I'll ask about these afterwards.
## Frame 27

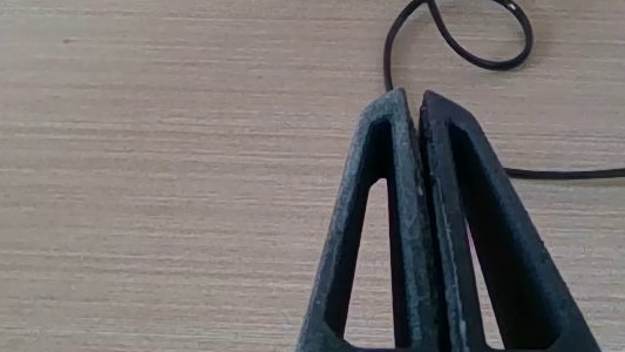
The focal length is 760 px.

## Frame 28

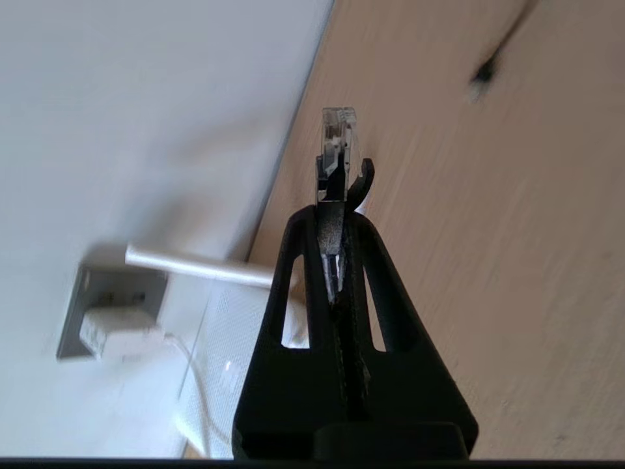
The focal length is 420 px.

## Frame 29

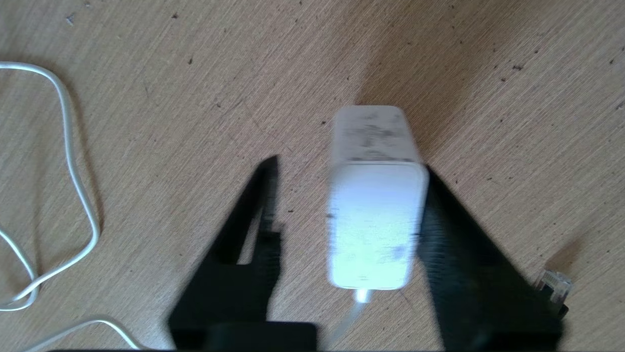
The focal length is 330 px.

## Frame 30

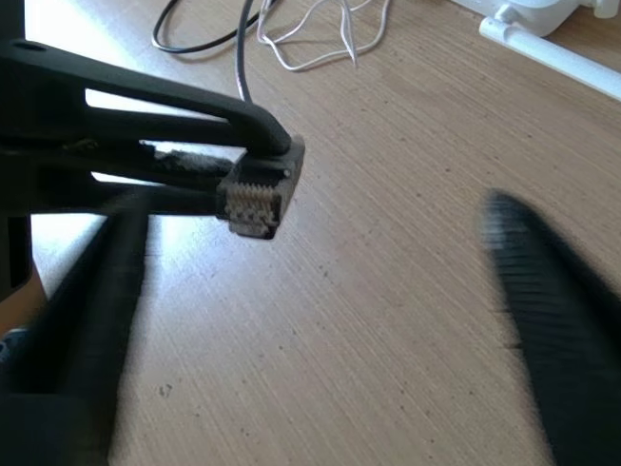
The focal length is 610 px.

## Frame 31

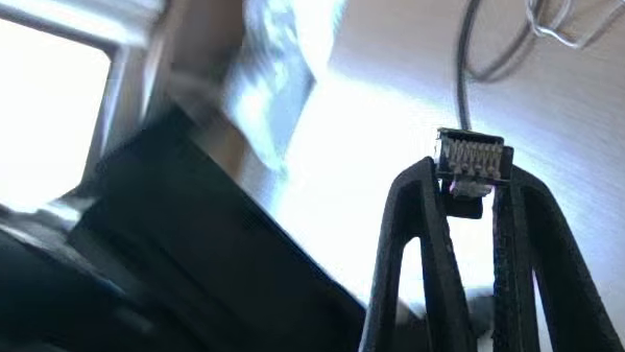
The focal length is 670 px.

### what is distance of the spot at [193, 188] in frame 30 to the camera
136 mm

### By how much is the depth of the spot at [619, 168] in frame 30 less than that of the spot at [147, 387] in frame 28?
88 mm

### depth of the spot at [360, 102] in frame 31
1036 mm

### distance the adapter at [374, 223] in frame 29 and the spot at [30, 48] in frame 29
175 mm

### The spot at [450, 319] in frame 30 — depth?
376 mm

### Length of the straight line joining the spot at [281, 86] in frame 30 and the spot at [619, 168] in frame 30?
297 mm

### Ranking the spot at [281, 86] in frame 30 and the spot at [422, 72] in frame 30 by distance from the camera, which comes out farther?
The spot at [281, 86] in frame 30

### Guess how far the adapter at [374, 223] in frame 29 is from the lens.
104 mm

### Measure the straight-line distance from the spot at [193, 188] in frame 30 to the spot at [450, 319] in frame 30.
271 mm

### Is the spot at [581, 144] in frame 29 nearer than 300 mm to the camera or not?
Yes

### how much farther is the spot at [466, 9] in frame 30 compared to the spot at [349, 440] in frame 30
113 mm

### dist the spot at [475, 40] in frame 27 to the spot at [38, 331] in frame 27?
231 mm

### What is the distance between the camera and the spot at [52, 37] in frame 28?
298 mm

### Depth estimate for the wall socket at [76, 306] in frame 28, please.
369 mm

